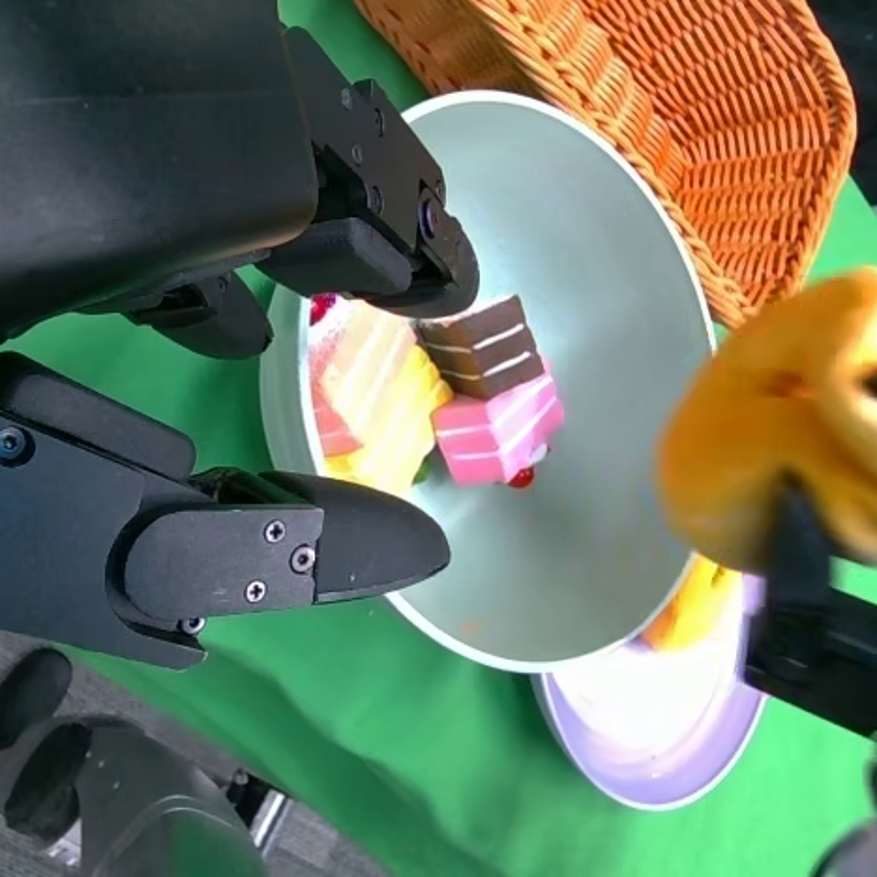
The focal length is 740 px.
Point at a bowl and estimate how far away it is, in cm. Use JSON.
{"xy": [566, 563], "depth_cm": 29.6}
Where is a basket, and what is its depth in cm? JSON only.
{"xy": [711, 79], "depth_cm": 41.6}
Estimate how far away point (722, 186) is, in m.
0.42
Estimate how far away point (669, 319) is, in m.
0.30
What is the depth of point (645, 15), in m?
0.41
